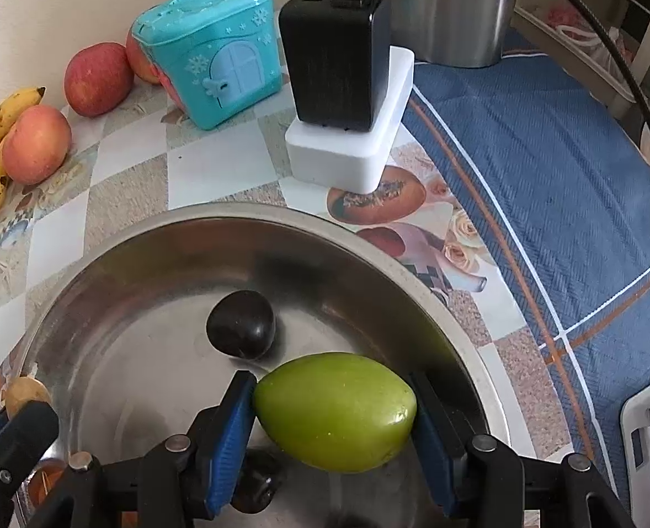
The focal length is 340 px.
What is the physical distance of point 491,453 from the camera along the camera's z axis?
0.214ft

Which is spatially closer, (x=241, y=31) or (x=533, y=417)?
(x=533, y=417)

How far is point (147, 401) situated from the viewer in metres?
0.135

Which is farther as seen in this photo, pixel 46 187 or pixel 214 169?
pixel 46 187

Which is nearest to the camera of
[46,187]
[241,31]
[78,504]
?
[78,504]

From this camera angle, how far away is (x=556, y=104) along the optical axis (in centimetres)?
20.4

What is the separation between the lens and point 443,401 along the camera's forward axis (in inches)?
4.28

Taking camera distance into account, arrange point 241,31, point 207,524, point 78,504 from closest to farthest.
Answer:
1. point 78,504
2. point 207,524
3. point 241,31

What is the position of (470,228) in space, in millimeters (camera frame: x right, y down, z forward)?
(74, -19, 160)

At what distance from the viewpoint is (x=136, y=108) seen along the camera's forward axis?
241 mm

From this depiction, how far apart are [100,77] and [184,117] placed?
10.6 cm

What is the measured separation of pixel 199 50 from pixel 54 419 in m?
0.194

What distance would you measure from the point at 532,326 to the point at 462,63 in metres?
0.213

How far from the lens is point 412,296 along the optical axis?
11.4 centimetres

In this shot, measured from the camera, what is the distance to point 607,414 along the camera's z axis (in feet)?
0.362

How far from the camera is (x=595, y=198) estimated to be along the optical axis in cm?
16.4

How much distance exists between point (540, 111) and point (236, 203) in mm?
227

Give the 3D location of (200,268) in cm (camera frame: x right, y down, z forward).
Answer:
(-5.8, 0.1, 14.9)

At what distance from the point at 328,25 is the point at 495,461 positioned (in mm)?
146

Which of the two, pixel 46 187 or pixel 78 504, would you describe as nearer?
pixel 78 504

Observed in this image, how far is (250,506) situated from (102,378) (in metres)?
0.101

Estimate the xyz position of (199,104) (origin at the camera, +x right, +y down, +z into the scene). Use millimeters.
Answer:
(-79, -103, 189)

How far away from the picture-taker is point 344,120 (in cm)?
14.8
